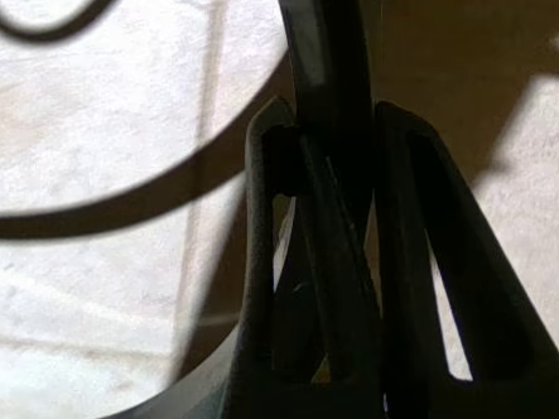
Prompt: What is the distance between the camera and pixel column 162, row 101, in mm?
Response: 252

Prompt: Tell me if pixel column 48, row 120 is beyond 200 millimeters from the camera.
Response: Yes.

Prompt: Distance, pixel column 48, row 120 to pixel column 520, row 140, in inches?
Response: 6.0

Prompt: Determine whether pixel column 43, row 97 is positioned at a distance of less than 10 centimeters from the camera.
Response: No.

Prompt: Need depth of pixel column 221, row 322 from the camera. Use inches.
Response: 12.5

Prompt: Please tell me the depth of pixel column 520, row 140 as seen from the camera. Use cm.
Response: 26.2

